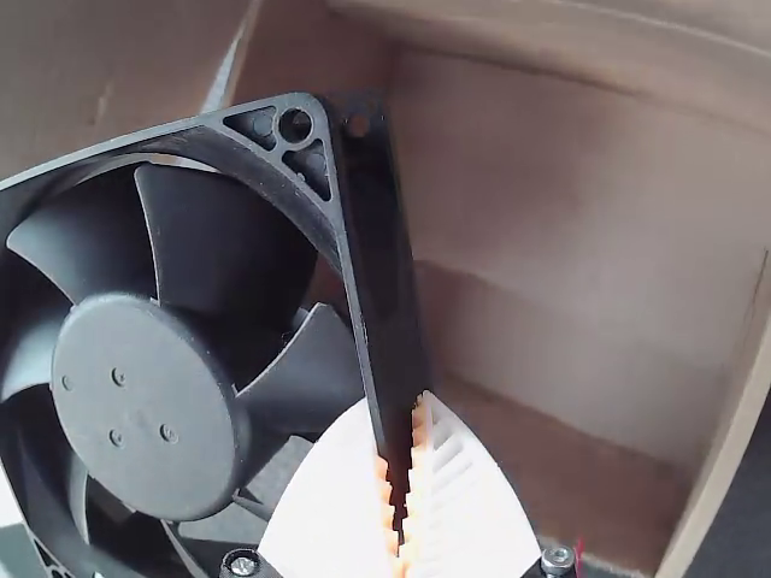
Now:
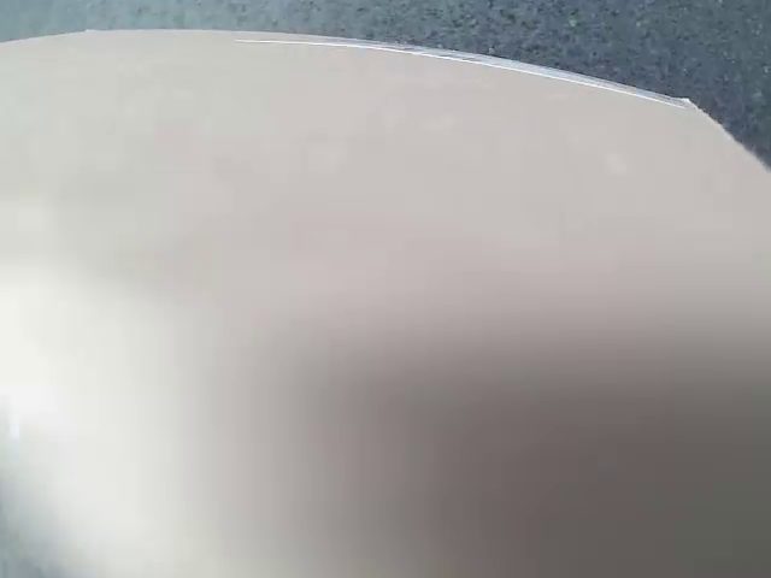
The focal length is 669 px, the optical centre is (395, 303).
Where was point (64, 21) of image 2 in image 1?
out of view
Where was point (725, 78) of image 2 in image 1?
out of view
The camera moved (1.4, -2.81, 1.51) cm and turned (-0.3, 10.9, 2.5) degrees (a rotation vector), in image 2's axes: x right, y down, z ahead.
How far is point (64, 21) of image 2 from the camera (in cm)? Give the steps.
Match in image 1: out of view, so can't triangulate
Depth ≈ 28.5 cm
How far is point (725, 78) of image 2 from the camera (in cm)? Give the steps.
Match in image 1: out of view, so can't triangulate
Depth ≈ 18.3 cm
